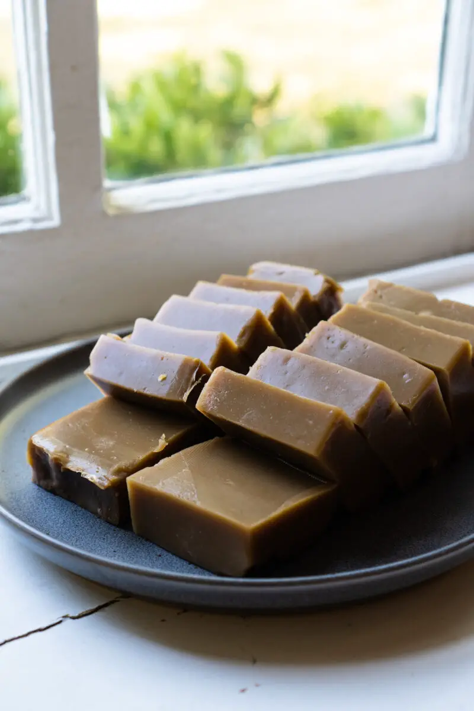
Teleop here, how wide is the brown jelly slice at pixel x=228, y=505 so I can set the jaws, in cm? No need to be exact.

5

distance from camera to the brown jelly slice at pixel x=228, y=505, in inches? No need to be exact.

20

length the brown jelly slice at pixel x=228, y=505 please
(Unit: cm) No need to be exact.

8

